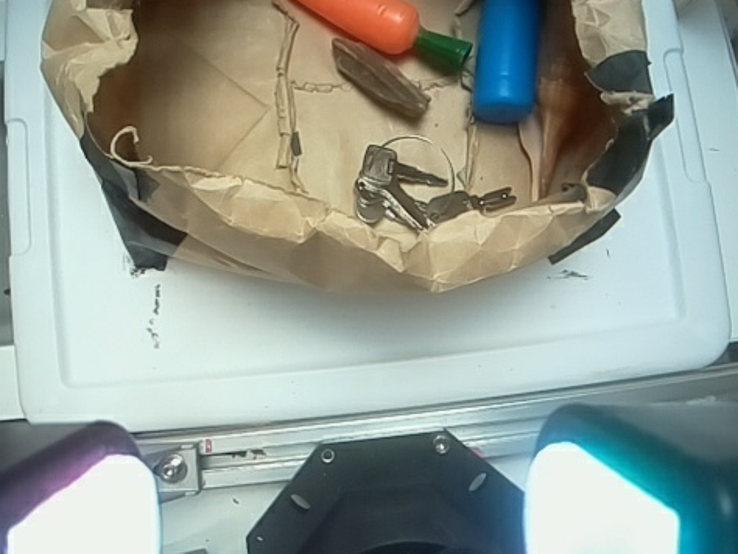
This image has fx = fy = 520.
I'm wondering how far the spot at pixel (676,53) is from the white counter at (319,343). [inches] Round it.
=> 12
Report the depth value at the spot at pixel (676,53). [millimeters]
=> 336
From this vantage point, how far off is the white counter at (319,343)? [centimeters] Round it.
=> 31
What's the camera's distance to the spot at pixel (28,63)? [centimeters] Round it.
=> 31
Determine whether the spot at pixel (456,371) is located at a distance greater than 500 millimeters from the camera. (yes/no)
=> no
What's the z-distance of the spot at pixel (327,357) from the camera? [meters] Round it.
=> 0.31
